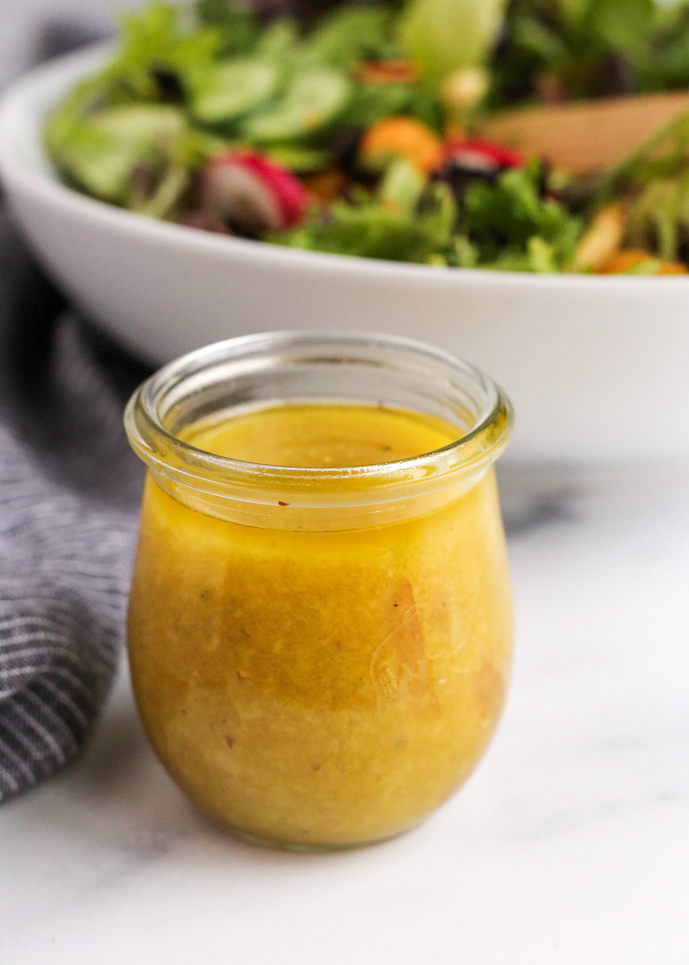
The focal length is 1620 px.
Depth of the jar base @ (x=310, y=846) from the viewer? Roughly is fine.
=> approximately 0.28 m
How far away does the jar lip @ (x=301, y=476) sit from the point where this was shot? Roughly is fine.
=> approximately 0.26 m
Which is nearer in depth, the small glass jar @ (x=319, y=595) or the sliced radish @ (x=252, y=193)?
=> the small glass jar
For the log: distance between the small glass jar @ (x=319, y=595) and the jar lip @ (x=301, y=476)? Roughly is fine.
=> approximately 0.02 m
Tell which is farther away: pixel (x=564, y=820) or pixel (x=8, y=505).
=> pixel (x=8, y=505)
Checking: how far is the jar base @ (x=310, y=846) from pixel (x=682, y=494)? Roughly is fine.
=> approximately 0.17 m
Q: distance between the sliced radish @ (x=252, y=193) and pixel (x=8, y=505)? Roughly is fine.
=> approximately 0.15 m
